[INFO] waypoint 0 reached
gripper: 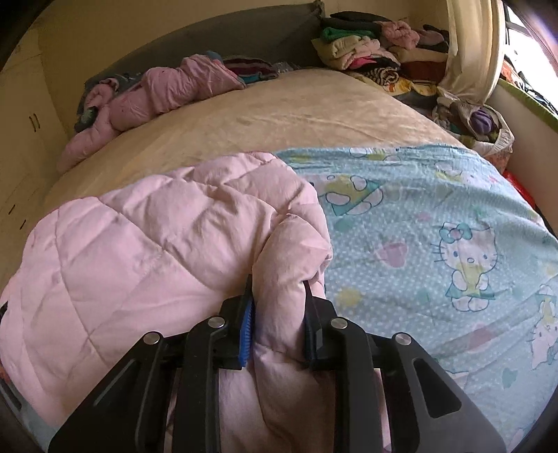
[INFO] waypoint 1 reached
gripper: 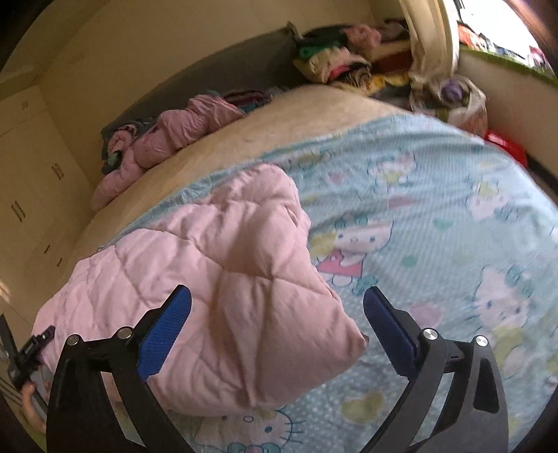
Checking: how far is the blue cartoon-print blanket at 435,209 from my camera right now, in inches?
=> 8.7 inches from the camera.
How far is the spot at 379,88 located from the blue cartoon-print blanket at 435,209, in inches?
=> Roughly 53.2 inches in a straight line.
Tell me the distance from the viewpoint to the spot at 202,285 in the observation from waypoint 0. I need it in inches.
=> The camera is 4.9 inches from the spot at 202,285 in the observation from waypoint 0.
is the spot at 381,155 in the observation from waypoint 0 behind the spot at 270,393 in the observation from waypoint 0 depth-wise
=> Yes
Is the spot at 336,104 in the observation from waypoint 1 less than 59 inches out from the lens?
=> Yes
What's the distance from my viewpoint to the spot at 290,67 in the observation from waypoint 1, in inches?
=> Approximately 56.8 inches.
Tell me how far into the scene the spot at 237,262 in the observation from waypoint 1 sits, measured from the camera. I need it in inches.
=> Roughly 5.9 inches from the viewpoint.
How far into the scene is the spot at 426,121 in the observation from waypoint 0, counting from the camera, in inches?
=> 15.8 inches, roughly.
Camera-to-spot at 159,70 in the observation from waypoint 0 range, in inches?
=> That's 29.6 inches.
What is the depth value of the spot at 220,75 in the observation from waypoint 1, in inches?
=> Close to 57.0 inches.
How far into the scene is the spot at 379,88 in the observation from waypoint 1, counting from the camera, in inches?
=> It's about 42.9 inches away.
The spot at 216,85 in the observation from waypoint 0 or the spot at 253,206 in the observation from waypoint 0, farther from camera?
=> The spot at 216,85 in the observation from waypoint 0, by depth.
